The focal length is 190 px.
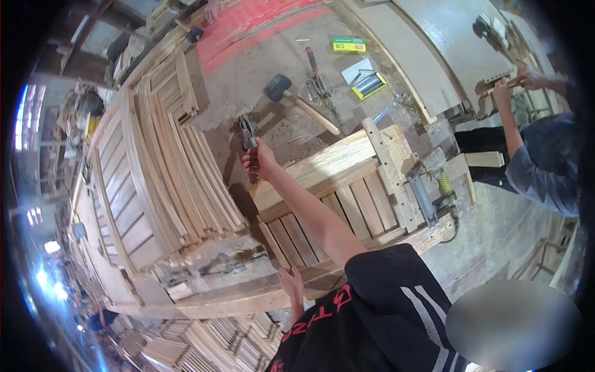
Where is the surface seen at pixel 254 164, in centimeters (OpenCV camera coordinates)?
(-14.0, -6.7, 54.9)

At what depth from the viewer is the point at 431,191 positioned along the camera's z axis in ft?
1.863

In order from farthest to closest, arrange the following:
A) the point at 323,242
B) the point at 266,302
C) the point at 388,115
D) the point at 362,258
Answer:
the point at 266,302 > the point at 388,115 > the point at 323,242 > the point at 362,258

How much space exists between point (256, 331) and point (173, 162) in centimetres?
149.9

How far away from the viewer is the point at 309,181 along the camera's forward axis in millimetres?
605

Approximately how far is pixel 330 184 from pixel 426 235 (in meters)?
0.396

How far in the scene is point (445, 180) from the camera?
50.8 cm

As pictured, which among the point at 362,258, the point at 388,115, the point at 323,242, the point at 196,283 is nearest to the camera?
the point at 362,258

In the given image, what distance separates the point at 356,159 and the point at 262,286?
2.045 ft

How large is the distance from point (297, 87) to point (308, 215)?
467 mm

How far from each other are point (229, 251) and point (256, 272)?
0.464 feet

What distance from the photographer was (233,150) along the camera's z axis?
2.234ft

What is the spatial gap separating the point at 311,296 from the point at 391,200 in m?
0.458

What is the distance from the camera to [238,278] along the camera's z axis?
0.725m

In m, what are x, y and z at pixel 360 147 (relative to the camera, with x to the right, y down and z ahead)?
(0.184, -0.127, 0.573)

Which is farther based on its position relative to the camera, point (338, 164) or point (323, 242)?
point (338, 164)

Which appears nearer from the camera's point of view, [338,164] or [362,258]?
[362,258]

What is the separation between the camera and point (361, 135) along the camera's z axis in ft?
1.872

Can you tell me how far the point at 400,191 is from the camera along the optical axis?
22.43 inches

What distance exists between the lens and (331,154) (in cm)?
58.4

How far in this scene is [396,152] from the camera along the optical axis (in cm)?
56.1

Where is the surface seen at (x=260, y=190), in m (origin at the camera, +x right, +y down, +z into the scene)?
(-0.138, 0.010, 0.624)
